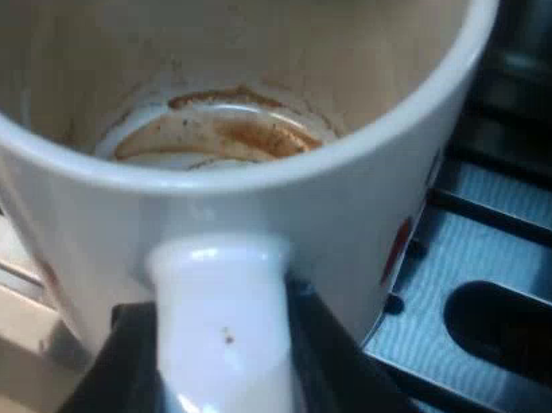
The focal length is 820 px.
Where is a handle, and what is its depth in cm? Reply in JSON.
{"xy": [225, 370], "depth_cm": 9.4}
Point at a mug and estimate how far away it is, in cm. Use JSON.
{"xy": [201, 47], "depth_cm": 18.5}
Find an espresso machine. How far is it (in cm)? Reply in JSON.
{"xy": [501, 347], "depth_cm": 18.7}
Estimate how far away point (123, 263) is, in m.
0.12
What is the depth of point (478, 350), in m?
0.18
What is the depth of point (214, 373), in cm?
9.4
